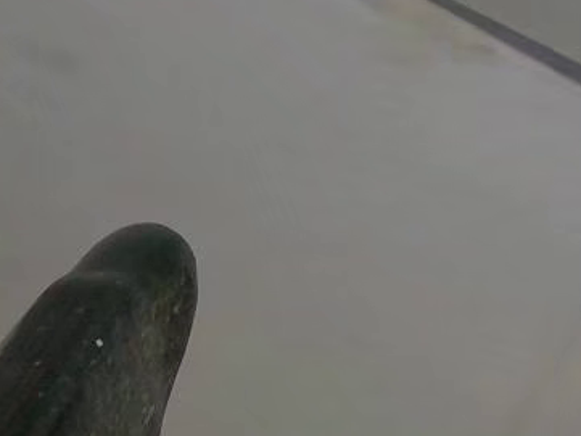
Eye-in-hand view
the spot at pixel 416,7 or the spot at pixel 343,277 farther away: The spot at pixel 343,277
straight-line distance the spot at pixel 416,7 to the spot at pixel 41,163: 311 millimeters
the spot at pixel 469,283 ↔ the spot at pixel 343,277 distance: 99 millimeters
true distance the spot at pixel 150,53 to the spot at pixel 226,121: 71 millimeters
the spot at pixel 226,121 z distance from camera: 489 millimeters
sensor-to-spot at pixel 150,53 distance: 478 millimeters
